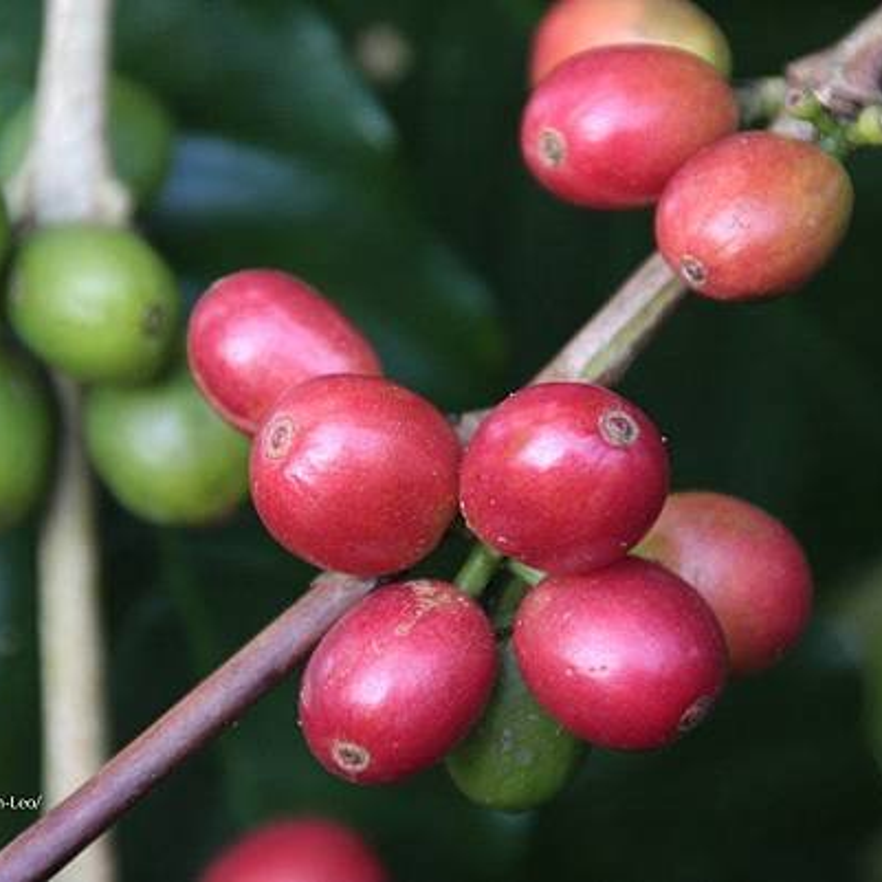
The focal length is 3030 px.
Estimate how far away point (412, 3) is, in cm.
31.3
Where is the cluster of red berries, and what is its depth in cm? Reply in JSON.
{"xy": [517, 504], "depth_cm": 18.3}
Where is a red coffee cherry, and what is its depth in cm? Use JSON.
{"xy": [621, 654], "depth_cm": 18.5}
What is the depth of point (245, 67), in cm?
27.2
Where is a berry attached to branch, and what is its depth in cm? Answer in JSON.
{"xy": [623, 124], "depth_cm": 20.6}
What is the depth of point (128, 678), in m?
0.267
